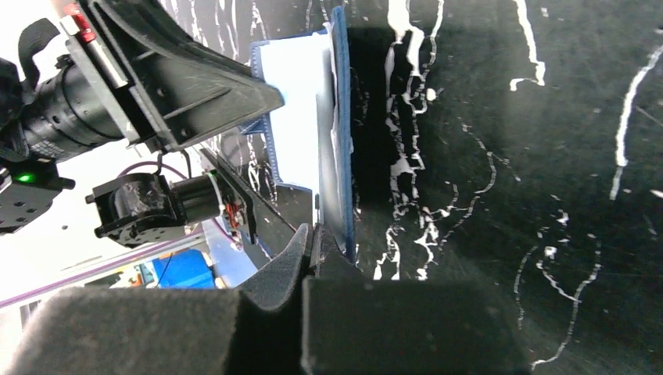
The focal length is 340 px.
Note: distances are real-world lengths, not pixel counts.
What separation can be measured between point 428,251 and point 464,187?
0.140 ft

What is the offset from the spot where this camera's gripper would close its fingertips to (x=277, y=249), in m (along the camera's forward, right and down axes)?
(0.224, -0.052, 0.047)

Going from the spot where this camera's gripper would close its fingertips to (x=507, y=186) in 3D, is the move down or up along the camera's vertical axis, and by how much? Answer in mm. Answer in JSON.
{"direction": "up", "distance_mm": 19}

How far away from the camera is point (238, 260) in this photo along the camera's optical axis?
55.2 cm

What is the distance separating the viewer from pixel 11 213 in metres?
0.272

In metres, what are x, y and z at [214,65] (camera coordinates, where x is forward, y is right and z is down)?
(0.216, -0.075, -0.081)

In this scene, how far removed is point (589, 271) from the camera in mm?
107

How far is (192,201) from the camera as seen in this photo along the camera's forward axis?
1.450 ft

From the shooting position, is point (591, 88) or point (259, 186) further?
point (259, 186)

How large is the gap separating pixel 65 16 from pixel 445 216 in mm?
240

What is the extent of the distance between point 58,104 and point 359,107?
8.17 inches

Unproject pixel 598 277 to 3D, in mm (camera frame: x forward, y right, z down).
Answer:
(105, 83, 27)

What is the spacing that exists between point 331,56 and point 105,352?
0.146 m

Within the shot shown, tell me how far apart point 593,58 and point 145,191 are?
0.434 metres

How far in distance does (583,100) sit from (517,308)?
0.082m

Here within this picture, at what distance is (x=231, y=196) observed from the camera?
45.6 centimetres

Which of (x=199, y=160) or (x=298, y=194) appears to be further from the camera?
(x=199, y=160)

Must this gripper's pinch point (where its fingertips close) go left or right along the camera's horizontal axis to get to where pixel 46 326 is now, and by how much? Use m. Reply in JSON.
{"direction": "left", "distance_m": 0.019}

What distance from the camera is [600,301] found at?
0.350ft

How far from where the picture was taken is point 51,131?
0.240m

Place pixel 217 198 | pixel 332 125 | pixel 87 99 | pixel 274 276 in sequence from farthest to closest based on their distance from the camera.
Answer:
1. pixel 217 198
2. pixel 87 99
3. pixel 332 125
4. pixel 274 276

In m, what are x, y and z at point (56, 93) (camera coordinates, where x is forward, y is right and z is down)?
(0.226, -0.186, -0.066)

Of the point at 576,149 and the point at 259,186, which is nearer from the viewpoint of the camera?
the point at 576,149

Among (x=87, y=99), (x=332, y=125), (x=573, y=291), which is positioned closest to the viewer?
(x=573, y=291)

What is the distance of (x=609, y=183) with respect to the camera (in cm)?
9.6

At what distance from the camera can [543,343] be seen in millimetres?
128

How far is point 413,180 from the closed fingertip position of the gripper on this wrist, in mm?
53
